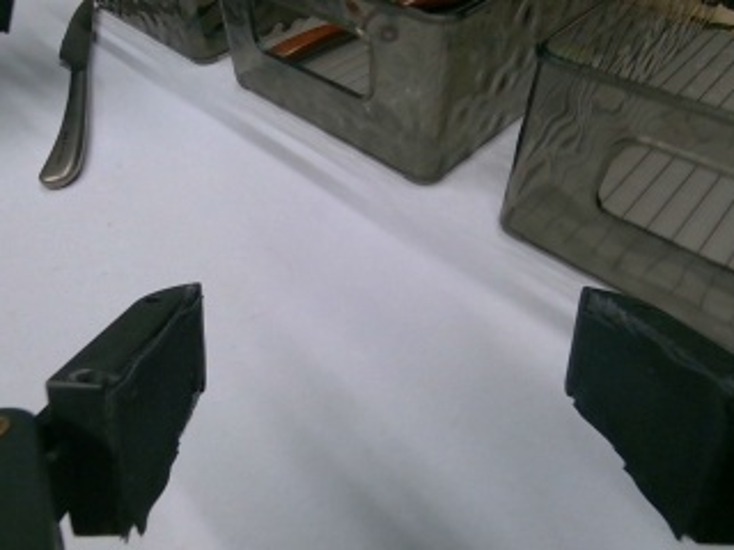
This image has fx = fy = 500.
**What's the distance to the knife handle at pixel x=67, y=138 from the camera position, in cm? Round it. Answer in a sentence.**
In camera coordinates, the knife handle at pixel x=67, y=138 has a depth of 26 cm.

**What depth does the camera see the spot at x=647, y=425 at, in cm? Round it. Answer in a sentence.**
The distance between the lens and the spot at x=647, y=425 is 8 cm.

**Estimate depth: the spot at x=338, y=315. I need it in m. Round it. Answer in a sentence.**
The camera sees the spot at x=338, y=315 at a depth of 0.19 m.

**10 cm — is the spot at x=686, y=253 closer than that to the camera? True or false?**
false

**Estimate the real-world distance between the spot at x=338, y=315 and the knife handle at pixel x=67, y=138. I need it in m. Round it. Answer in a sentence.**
In the real scene, the spot at x=338, y=315 and the knife handle at pixel x=67, y=138 are separated by 0.19 m, point to point.

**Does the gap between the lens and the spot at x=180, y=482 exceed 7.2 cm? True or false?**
true

